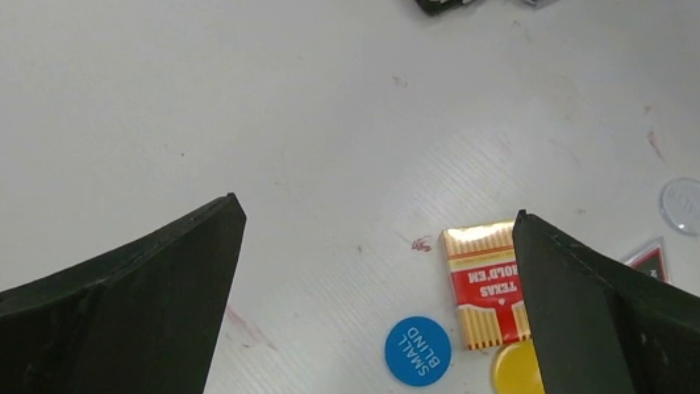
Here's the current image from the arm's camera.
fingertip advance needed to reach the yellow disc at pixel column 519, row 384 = 3.7 centimetres
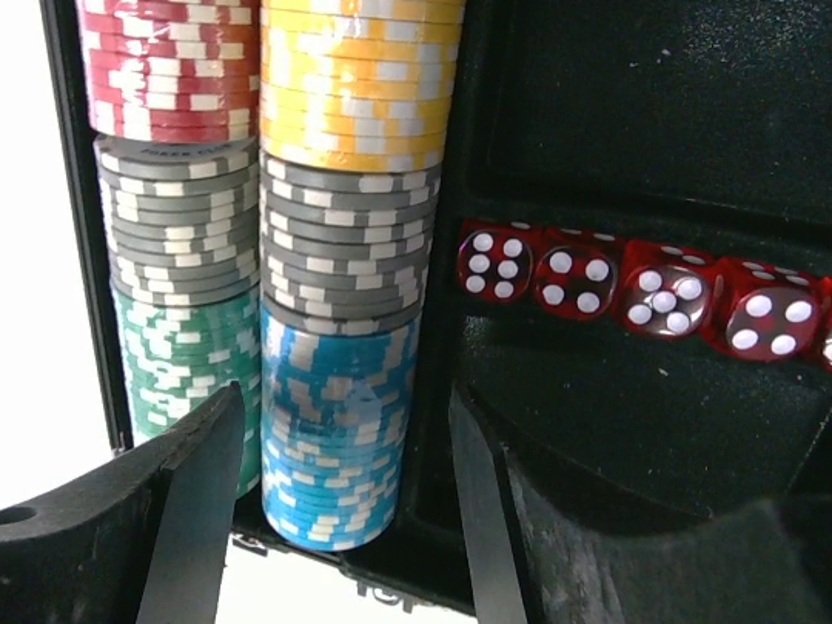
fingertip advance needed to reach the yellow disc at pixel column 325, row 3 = 2.8 centimetres
